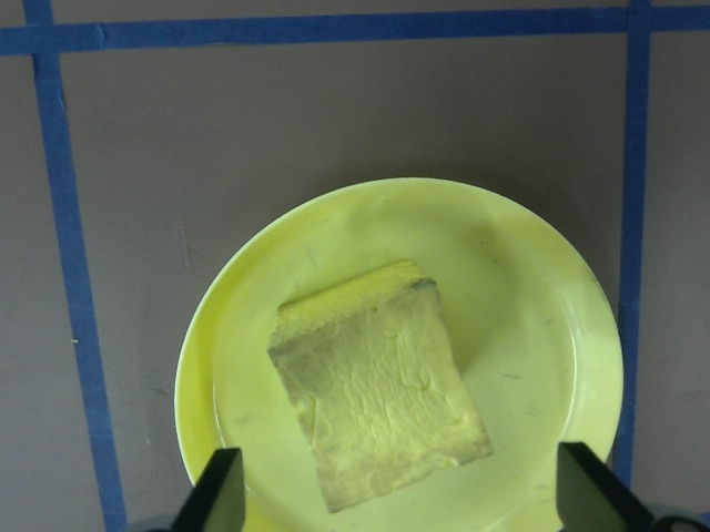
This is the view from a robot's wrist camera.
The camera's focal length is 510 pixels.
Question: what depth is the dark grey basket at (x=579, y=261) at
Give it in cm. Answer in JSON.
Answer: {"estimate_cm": null}

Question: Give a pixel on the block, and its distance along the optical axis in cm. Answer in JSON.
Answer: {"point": [378, 382], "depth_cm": 17.1}

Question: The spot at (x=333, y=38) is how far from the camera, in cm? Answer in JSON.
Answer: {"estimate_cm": 20.0}

